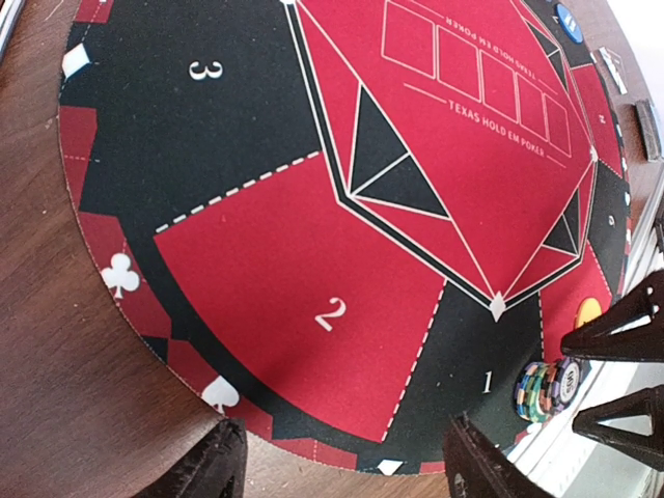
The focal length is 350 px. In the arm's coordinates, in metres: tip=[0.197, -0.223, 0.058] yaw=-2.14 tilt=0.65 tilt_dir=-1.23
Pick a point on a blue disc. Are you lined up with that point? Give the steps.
Blue disc: at (568, 21)
Spot straight below the gripper: (296, 392)
Gap right in the image ≈ 0.283 m
Gap up in the image ≈ 0.318 m
Image right, in the arm's axes = (cos(yaw), sin(yaw)) = (cos(-2.14), sin(-2.14)) = (-0.539, -0.842)
Image up, in the arm's axes = (-sin(yaw), cos(yaw)) = (0.842, -0.539)
Move = gap right × image right + gap up × image up = 0.283 × (-0.539, -0.842) + 0.318 × (0.842, -0.539) = (0.115, -0.410) m
Goal = tip + move = (0.197, -0.223) + (0.115, -0.410) = (0.312, -0.633) m
Distance to move = √(0.115² + (-0.410)²) = 0.426 m
Lined up (within 0.02 m)? 0.426 ≥ 0.02, so no
